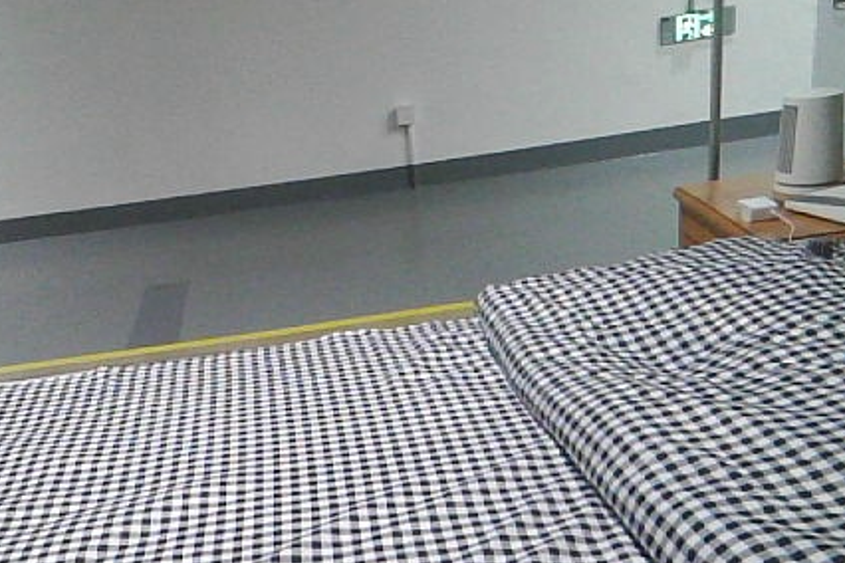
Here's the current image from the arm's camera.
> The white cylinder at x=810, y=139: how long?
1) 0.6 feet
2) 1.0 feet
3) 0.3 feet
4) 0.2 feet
1
